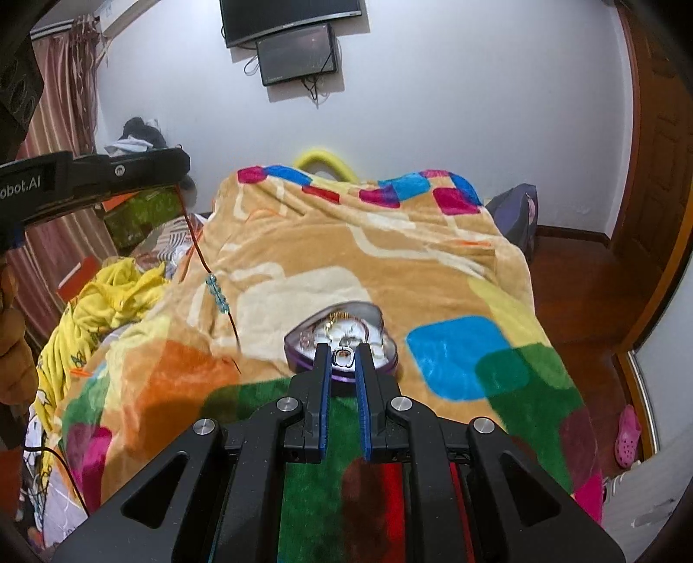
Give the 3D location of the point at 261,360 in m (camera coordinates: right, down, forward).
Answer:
(-0.076, 0.075, 0.256)

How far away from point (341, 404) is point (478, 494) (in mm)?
174

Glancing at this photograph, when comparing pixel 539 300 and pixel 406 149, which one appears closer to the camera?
pixel 539 300

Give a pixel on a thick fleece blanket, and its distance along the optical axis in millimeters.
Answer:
(433, 269), 346 millimeters

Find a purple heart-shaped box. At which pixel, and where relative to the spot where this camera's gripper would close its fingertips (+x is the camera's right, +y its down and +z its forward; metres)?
[377,320], offset (0.038, -0.003, 0.128)

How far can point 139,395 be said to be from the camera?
0.187 m

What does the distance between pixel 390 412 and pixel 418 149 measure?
1.442m

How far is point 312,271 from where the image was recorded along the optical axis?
0.365 metres

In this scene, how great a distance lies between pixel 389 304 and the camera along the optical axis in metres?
0.303

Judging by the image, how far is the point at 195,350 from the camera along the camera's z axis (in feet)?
0.858

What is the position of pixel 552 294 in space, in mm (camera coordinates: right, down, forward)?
(1059, 42, 1001)

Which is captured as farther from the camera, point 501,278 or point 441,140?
point 441,140

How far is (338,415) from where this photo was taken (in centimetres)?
20.1

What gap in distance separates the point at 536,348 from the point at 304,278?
0.994 feet

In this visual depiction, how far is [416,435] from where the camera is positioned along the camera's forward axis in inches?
2.45

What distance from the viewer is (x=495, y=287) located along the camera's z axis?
313 mm

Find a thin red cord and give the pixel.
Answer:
(197, 249)

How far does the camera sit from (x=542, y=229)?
4.398 ft

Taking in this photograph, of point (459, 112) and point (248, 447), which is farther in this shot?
point (459, 112)

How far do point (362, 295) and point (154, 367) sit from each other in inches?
9.94
